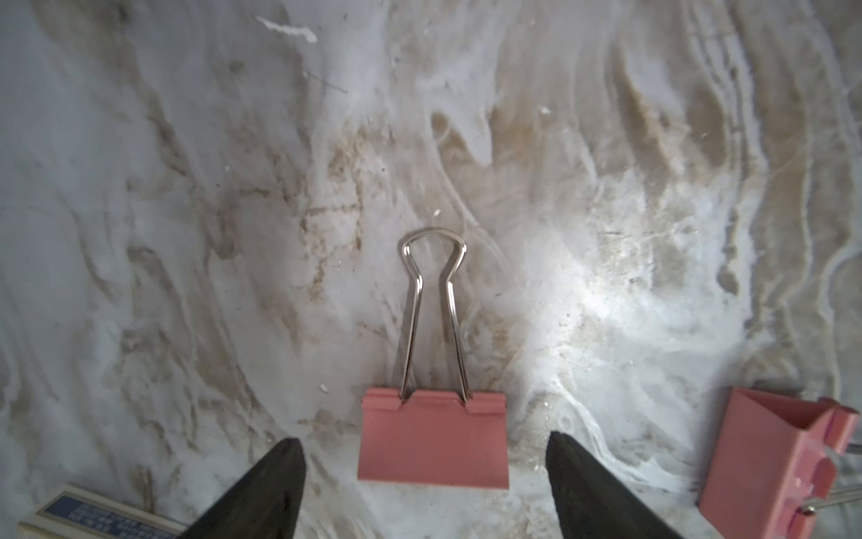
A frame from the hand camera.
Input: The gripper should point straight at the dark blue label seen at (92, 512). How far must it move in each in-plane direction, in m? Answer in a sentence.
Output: In its own frame, the gripper should go toward the dark blue label seen at (92, 512) by 0.154 m to the left and 0.064 m down.
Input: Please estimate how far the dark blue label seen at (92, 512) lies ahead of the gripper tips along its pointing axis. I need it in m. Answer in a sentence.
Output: The approach depth from the fingertips to the dark blue label seen at (92, 512) is about 0.017 m.
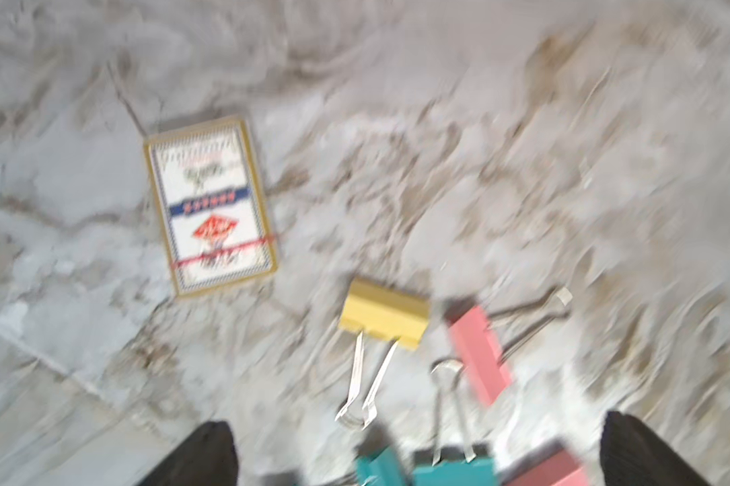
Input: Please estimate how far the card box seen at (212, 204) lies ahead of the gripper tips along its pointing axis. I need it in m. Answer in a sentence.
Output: The approach depth from the fingertips to the card box is about 0.170 m.
